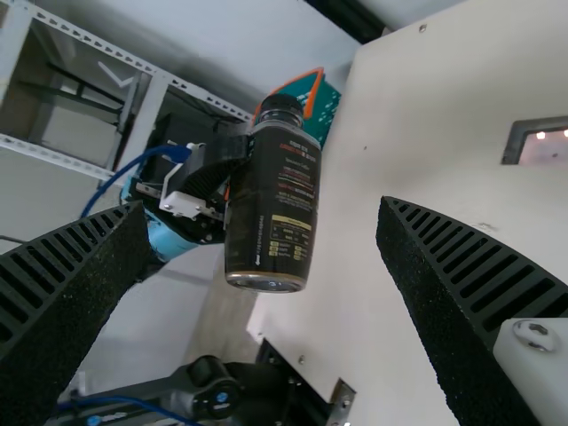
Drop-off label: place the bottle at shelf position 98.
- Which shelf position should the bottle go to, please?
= Shelf position 98.
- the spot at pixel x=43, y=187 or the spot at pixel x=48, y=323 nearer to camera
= spot at pixel x=48, y=323
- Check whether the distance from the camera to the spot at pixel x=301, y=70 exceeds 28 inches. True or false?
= true
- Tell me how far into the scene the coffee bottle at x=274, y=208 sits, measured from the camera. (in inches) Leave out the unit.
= 9.8
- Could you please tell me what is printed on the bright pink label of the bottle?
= The bottle's label isn't bright pink; it is mostly dark, with some lighter printed text.
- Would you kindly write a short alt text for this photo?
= A wrist-camera view of a dark bottle held by another robotic gripper beside a pale surface, with black ridged fingers in the foreground.
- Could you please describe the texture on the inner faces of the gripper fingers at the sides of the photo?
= The inner faces of the fingers have a row of parallel ridges with grooves between them.
